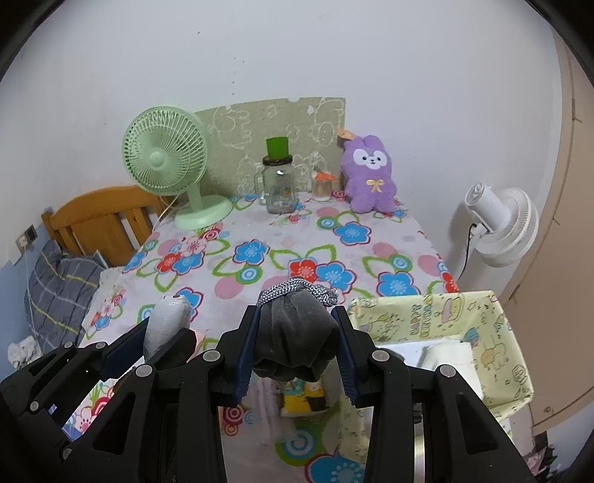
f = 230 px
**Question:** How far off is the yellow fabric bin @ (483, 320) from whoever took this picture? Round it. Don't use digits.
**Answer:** twenty-one centimetres

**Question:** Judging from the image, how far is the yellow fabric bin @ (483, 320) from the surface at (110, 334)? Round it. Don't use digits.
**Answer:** fifty-eight centimetres

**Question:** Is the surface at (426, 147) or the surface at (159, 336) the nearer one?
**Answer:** the surface at (159, 336)

